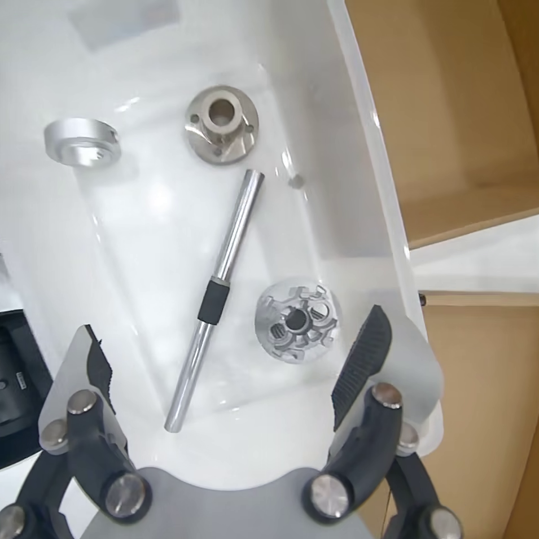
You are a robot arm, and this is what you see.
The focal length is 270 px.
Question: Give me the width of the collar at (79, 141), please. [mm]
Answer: 46 mm.

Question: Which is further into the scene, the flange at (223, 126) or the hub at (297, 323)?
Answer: The flange.

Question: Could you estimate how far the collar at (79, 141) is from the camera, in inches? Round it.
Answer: 7 in.

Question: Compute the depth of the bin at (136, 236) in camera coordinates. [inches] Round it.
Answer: 9 in.

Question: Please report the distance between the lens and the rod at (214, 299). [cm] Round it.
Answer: 21 cm.

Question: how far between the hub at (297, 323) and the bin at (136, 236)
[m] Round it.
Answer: 0.15 m.

